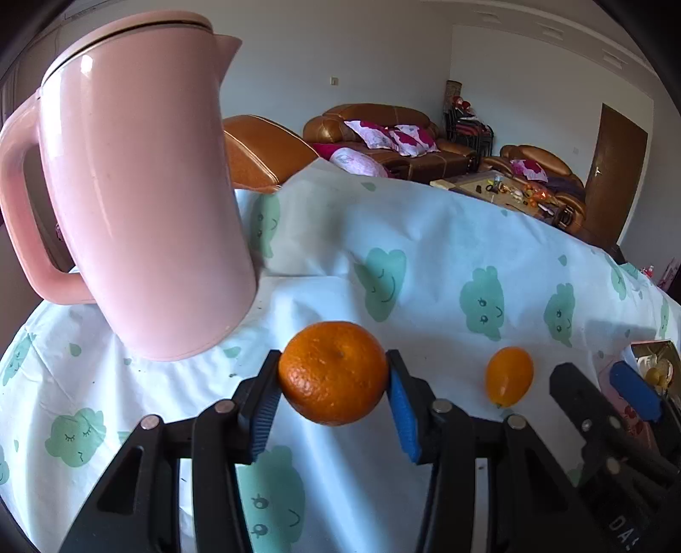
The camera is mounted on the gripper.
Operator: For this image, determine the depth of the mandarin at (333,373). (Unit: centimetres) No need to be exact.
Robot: Roughly 9cm from the viewpoint.
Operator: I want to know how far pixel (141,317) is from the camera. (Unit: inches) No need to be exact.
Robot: Roughly 5in from the viewpoint.
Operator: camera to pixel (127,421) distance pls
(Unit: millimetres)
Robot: I'd say 113mm.
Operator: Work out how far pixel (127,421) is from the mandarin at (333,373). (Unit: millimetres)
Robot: The distance is about 146mm.
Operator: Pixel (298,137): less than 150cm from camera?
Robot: Yes.
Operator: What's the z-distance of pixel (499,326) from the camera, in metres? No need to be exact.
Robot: Its depth is about 0.18m.
